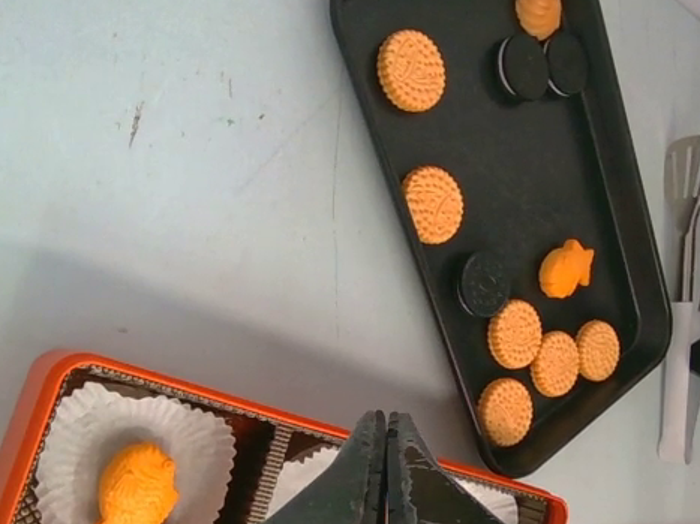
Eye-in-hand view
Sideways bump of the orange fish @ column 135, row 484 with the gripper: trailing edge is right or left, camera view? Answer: Right.
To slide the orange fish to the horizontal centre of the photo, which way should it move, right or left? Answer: Right.
